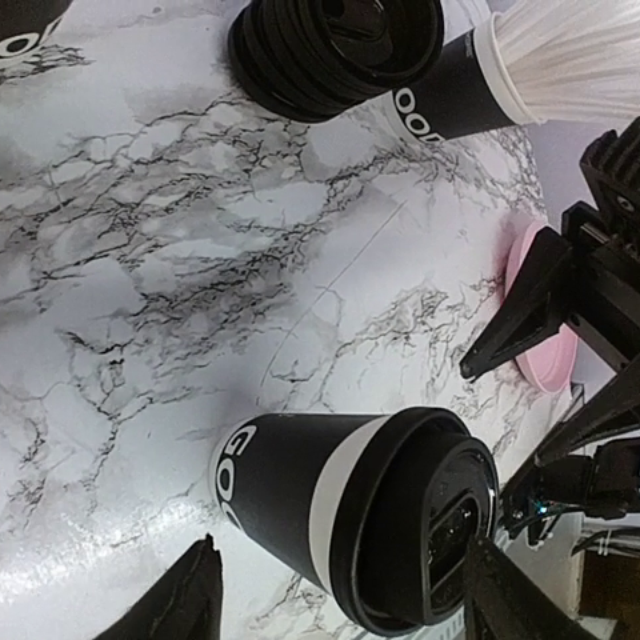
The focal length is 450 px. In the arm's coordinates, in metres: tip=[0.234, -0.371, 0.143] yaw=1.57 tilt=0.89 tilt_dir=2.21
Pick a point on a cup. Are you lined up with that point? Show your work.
Cup: at (370, 503)
Going straight down, the gripper lands at: (138, 458)
Gap right in the image ~ 0.032 m
Gap up in the image ~ 0.001 m
Image right, in the arm's axes = (cos(yaw), sin(yaw)) = (cos(1.57), sin(1.57)) = (0.001, 1.000)
Image up, in the arm's axes = (-sin(yaw), cos(yaw)) = (-1.000, 0.001)
Move = gap right * image right + gap up * image up = 0.032 * (0.001, 1.000) + 0.001 * (-1.000, 0.001) = (-0.001, 0.032) m
New position = tip + move = (0.234, -0.371) + (-0.001, 0.032) = (0.233, -0.339) m
Length of the move = sqrt((-0.001)**2 + 0.032**2) = 0.032 m
Lined up (within 0.02 m)? 0.032 >= 0.02, so no
